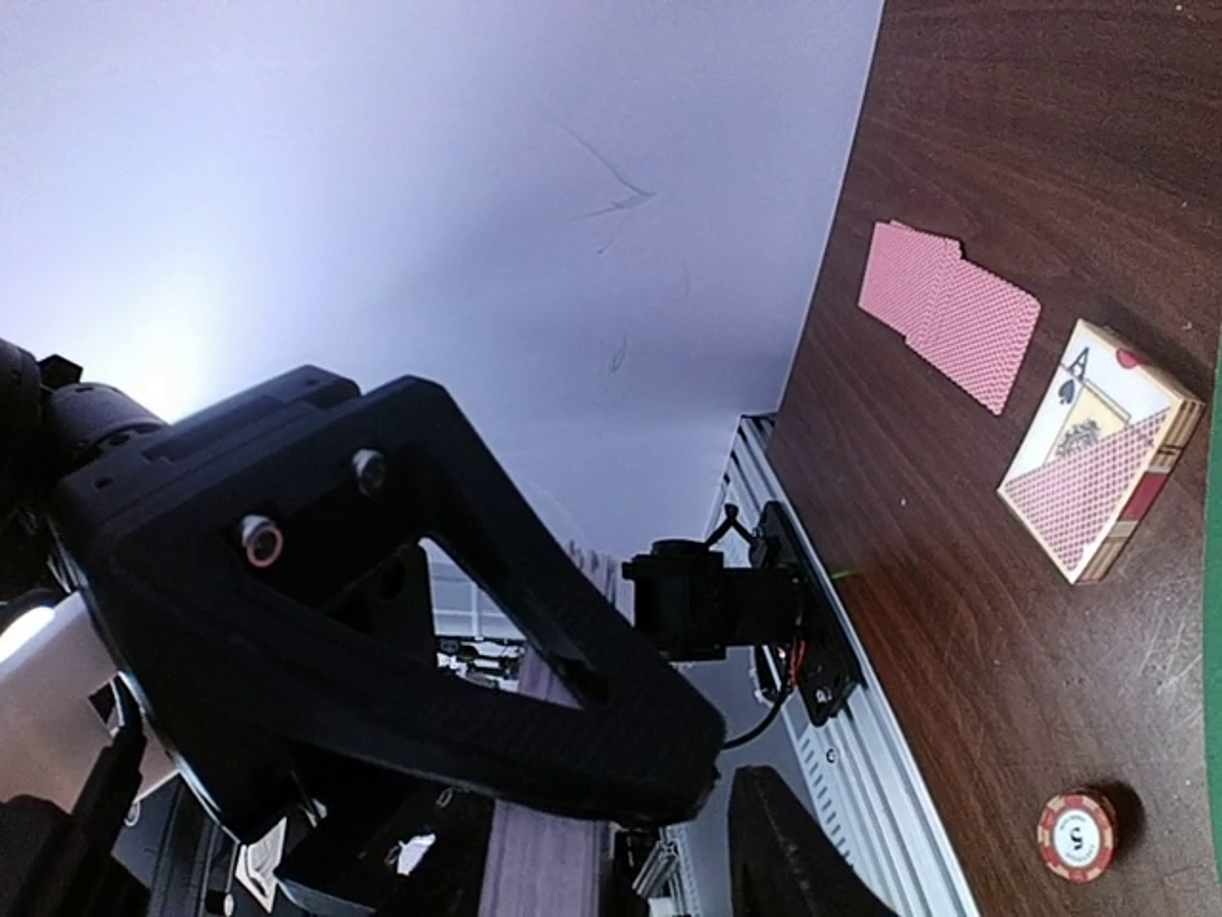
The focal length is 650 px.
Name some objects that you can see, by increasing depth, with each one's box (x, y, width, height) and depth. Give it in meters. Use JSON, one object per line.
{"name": "poker chip", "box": [1037, 789, 80, 94], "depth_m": 0.190}
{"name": "playing card box", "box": [999, 321, 206, 262], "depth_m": 0.204}
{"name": "red playing card", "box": [1002, 411, 167, 158], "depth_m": 0.225}
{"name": "red playing card", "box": [907, 260, 134, 155], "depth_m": 0.312}
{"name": "red playing card", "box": [859, 224, 101, 112], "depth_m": 0.378}

